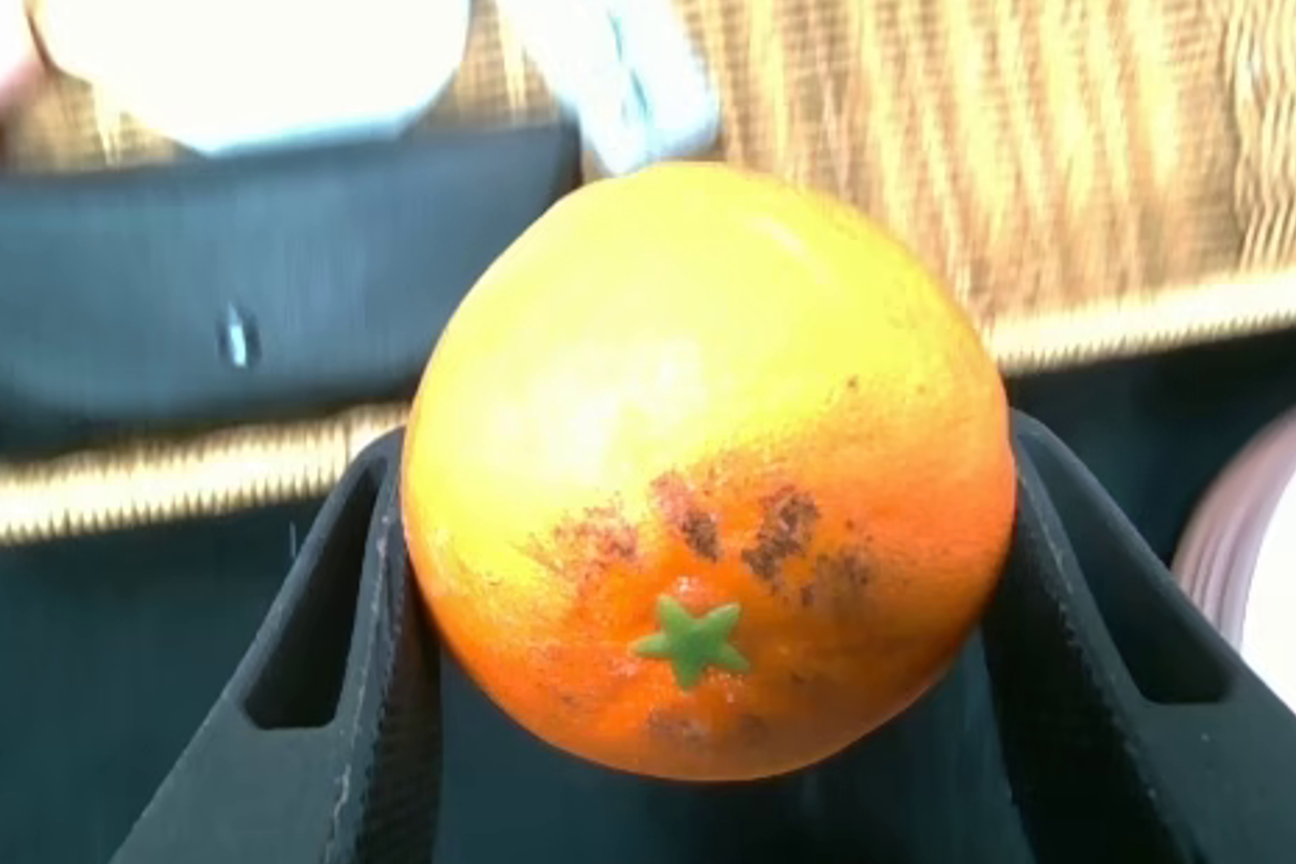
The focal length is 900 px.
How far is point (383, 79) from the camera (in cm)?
22.7
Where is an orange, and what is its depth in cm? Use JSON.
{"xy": [709, 469], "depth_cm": 7.7}
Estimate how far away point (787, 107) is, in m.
0.259
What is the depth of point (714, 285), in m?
0.082
